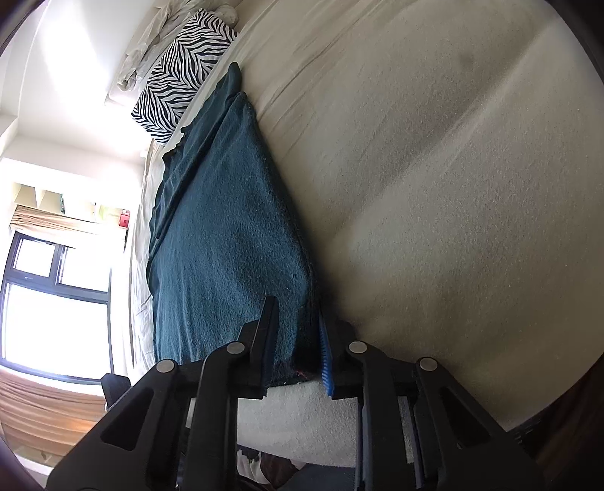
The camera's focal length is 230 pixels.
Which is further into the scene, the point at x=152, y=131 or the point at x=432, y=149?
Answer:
the point at x=152, y=131
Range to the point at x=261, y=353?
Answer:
7.8 cm
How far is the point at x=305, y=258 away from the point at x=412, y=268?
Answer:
5.8 cm
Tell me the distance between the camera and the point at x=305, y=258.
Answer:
12.7 cm
